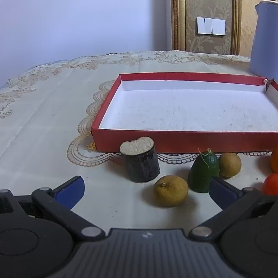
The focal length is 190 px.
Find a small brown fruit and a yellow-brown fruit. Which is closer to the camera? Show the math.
Small brown fruit: pixel (229, 165), depth ≈ 17.0 cm
Yellow-brown fruit: pixel (171, 191), depth ≈ 14.5 cm
Depths: 14.5 < 17.0
Answer: yellow-brown fruit
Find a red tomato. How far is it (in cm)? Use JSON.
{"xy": [276, 183], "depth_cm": 14.1}
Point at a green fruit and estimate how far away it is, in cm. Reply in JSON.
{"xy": [203, 173], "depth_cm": 15.9}
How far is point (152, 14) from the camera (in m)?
0.826
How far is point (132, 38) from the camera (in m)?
0.884
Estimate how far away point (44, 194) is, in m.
0.084
